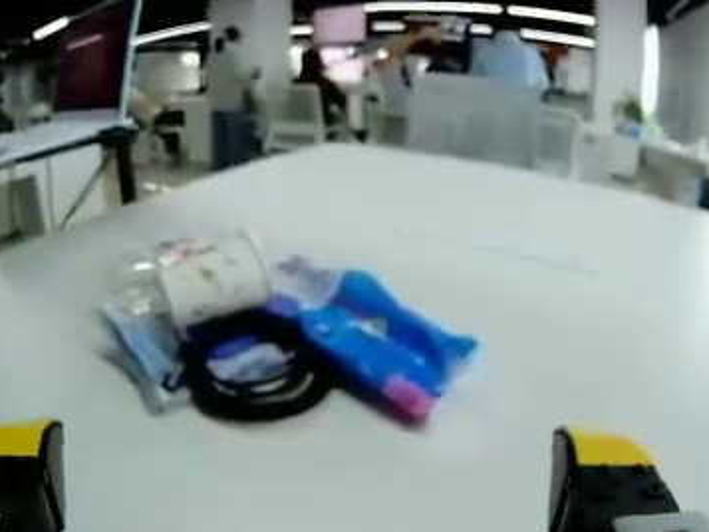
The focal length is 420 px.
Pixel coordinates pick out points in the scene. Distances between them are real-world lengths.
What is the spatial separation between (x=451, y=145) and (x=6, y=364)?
1.32 metres

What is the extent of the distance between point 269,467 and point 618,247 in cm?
59.3

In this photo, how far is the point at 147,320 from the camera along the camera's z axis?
327 millimetres

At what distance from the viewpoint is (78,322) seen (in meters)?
0.33

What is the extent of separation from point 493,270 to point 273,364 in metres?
0.29

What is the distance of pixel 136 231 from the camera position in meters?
0.55

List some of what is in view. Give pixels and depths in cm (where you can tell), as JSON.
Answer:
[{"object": "black cable coil", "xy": [253, 368]}, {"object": "blue packet", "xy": [376, 338], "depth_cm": 31.0}]

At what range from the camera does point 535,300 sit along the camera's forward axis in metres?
0.42

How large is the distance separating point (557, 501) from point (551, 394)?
231 millimetres

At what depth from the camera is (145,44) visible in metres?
4.65

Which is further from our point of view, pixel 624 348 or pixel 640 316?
pixel 640 316

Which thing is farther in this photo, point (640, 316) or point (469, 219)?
point (469, 219)

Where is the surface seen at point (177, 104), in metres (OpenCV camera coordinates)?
(-1.883, -1.758, 4.023)

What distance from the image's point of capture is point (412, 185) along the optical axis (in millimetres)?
810

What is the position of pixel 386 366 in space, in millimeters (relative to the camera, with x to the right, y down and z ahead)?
(23, 69, 283)

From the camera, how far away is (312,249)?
1.694ft

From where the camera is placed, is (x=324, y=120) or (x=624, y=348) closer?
(x=624, y=348)

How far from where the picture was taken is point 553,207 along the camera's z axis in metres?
0.73
